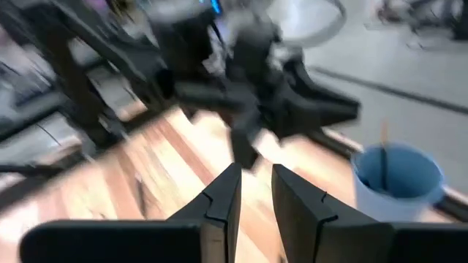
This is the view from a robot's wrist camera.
Measured left/right from the fingertips, the blue cup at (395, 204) sits 15.7 cm right.
In the wrist camera image, the vertical offset of the blue cup from the gripper's pointing line is 10.0 cm down.
